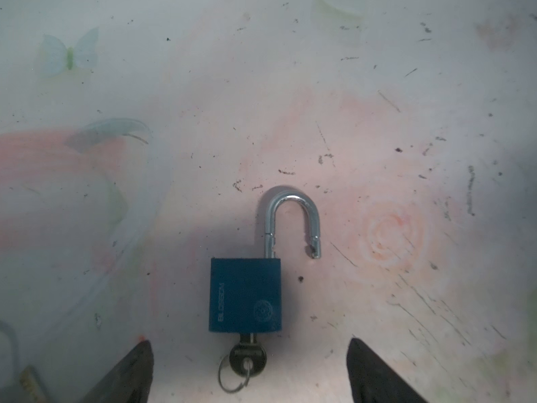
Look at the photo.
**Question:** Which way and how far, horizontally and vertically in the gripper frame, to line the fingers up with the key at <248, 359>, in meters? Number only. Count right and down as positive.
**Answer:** 0.001, 0.026

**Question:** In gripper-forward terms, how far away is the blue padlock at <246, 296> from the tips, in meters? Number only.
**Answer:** 0.026

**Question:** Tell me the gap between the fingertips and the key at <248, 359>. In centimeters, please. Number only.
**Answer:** 3.0

